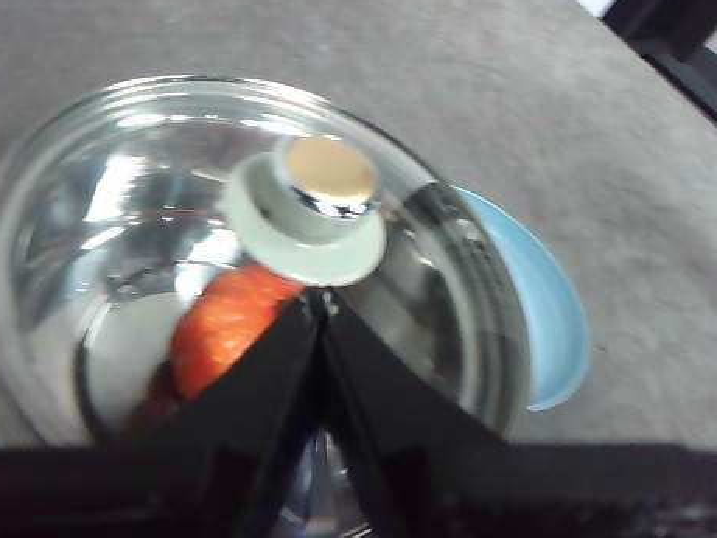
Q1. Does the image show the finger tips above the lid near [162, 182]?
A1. No.

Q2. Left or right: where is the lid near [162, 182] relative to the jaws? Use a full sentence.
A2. Compared with the jaws, the lid near [162, 182] is off to the left.

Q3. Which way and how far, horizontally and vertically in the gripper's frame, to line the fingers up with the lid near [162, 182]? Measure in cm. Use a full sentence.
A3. To center the lid near [162, 182] on the tool axis, the gripper moves 8.5cm to the left and 7.2cm down.

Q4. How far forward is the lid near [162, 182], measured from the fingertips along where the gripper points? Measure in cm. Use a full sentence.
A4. The approach depth from the fingertips to the lid near [162, 182] is about 24.5cm.

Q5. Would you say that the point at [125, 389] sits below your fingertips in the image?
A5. Yes.

